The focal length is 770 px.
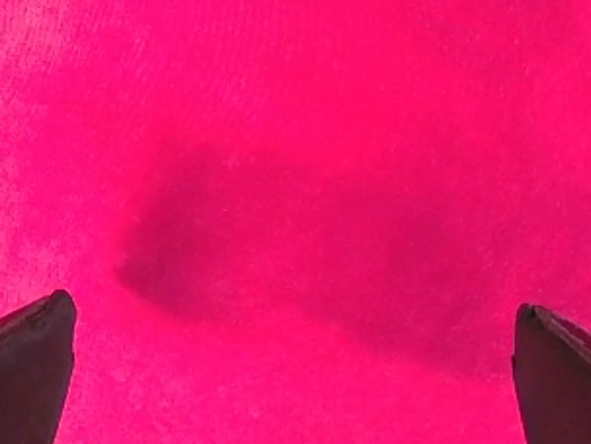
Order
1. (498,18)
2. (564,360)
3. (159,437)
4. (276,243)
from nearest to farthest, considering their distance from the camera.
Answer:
(564,360)
(498,18)
(276,243)
(159,437)

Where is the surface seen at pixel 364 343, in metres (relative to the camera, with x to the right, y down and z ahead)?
(0.016, 0.028, 0.175)

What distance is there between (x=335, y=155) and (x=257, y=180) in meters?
0.017

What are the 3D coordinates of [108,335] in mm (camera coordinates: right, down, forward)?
(-43, 26, 177)

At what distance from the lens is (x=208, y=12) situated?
14.8cm

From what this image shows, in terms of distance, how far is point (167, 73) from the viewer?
153mm

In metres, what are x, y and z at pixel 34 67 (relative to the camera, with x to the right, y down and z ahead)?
(-0.052, -0.031, 0.154)

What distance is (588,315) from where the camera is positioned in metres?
0.169

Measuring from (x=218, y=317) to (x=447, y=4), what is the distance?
0.083 m

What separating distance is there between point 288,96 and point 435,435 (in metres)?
0.089

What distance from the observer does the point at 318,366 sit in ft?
0.583

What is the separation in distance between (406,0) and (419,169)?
3.4 cm

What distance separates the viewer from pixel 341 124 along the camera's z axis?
0.510 feet

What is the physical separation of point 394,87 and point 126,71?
0.175 ft

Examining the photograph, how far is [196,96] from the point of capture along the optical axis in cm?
15.5

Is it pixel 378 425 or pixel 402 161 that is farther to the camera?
pixel 378 425

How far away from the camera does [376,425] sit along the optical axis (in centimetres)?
18.3

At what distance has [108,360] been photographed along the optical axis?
0.180 m

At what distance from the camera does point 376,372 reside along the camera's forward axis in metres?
0.177

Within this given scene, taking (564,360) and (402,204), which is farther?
(402,204)

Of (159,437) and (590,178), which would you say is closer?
(590,178)

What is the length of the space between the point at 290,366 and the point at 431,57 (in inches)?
3.03

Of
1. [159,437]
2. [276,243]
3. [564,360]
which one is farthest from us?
[159,437]
